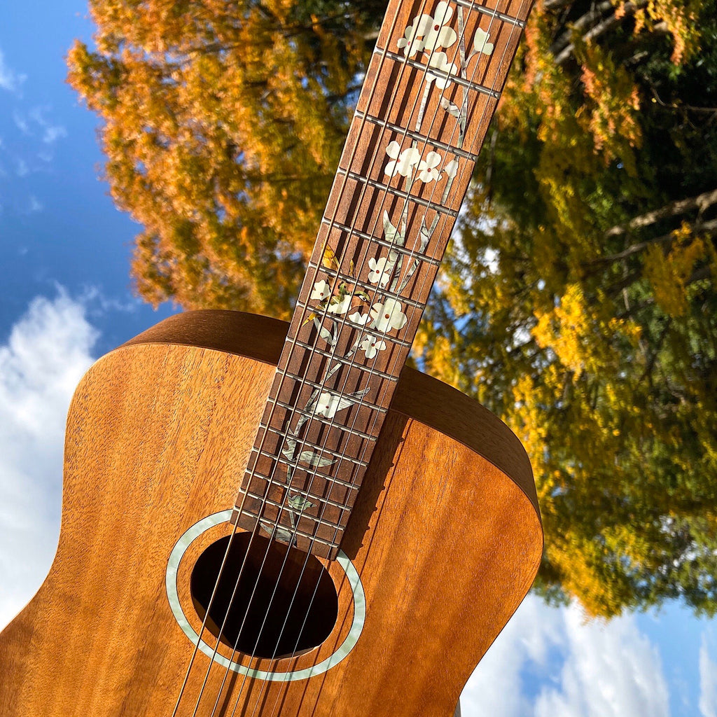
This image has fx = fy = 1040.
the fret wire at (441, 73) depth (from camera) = 42.5 cm.
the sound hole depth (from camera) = 53.3 cm.
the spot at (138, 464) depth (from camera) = 48.3 cm.
